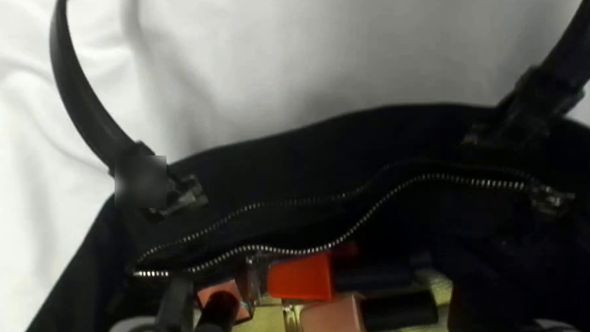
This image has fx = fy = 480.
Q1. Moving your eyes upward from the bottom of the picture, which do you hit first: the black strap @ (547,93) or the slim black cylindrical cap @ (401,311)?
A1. the slim black cylindrical cap

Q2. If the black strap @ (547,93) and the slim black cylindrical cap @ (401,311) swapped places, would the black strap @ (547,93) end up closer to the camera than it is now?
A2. no

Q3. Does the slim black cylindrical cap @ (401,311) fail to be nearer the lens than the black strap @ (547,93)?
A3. yes

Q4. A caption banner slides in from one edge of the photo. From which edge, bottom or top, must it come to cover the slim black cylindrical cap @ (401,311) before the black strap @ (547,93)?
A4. bottom

